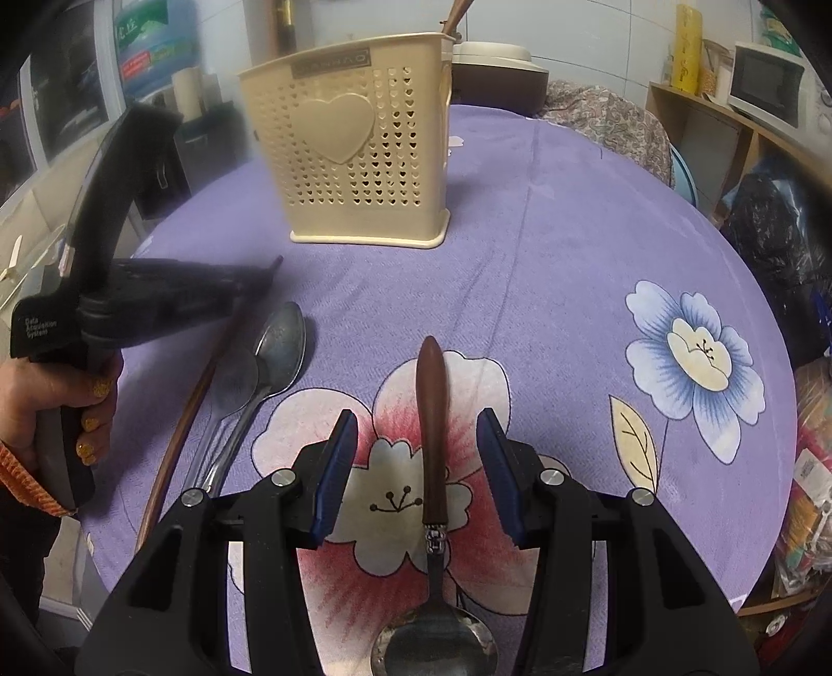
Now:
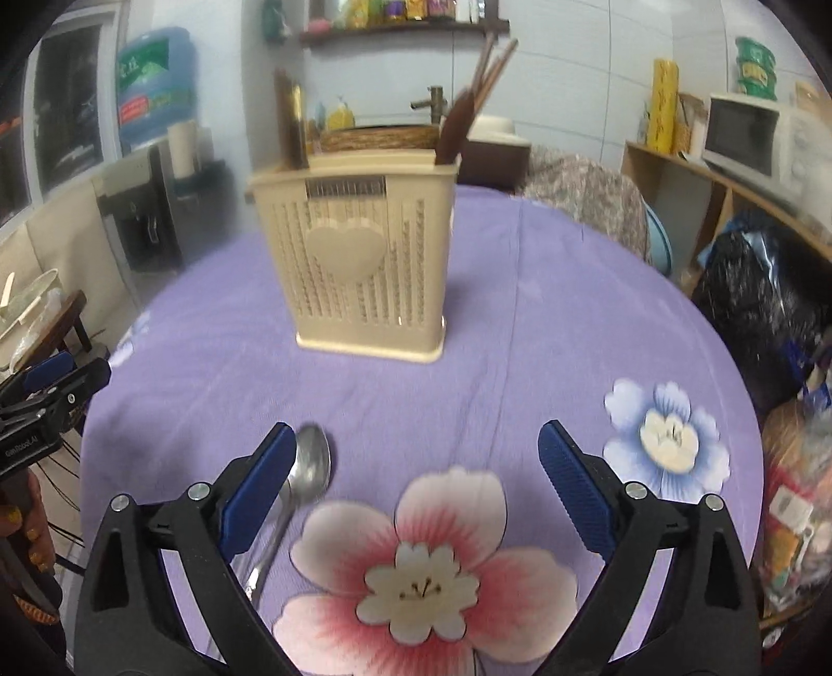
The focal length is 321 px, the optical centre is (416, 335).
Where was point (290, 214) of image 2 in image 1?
[277, 98]
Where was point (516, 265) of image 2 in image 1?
[529, 171]
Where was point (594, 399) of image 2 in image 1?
[614, 296]
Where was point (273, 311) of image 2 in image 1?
[270, 215]
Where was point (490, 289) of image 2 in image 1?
[499, 188]
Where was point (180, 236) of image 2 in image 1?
[190, 178]
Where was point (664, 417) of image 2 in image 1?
[693, 328]
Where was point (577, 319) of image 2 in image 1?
[594, 220]
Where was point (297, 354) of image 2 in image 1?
[290, 248]
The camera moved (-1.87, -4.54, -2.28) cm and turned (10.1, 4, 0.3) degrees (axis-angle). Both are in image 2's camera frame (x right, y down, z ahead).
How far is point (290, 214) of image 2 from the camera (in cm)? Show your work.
Match in image 1: (277, 98)
Lens distortion: too large to triangulate
Depth ~ 19.3 cm
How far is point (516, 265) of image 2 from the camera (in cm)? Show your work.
Match in image 1: (529, 171)
Lens distortion: too large to triangulate
Depth ~ 38.7 cm
